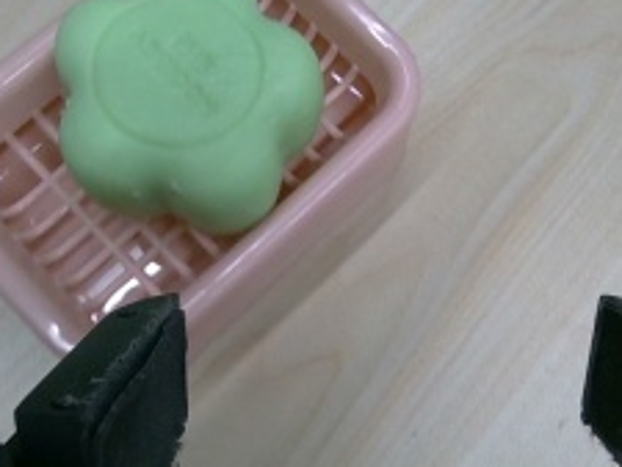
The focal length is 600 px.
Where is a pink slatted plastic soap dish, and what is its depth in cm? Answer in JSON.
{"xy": [76, 261], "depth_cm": 15.9}
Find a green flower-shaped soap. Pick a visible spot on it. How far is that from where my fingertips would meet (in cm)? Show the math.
Where the fingertips would meet: at (385, 335), depth ~ 11.4 cm
Green flower-shaped soap: at (189, 75), depth ~ 13.6 cm
Ahead = object depth - fingertip depth = 13.6 - 11.4 = 2.2 cm
Right of the fingertips ~ -4.3 cm
Down from the fingertips ~ -5.8 cm
Straight-line distance = sqrt(ahead**2 + right**2 + down**2) = sqrt(2.2**2 + (-4.3)**2 + (-5.8)**2) = 7.5 cm
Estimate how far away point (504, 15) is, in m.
0.203
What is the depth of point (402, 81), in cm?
16.4
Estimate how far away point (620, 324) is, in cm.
8.9
